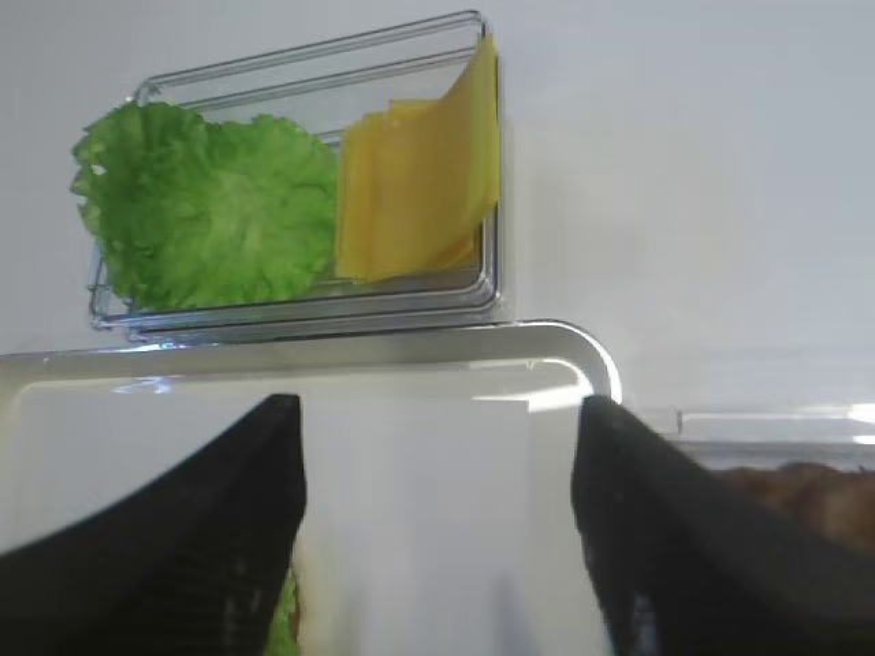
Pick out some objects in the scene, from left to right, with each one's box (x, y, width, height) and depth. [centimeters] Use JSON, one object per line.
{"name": "metal tray", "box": [0, 321, 622, 335], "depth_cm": 30.4}
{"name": "green lettuce", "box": [71, 102, 267, 207], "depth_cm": 34.7}
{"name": "clear plastic container", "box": [90, 11, 410, 331], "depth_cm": 35.3}
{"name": "green lettuce", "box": [264, 570, 34, 86], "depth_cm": 28.4}
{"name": "yellow cheese slice", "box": [336, 37, 163, 243], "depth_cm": 31.0}
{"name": "clear plastic container", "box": [636, 403, 239, 69], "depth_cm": 22.2}

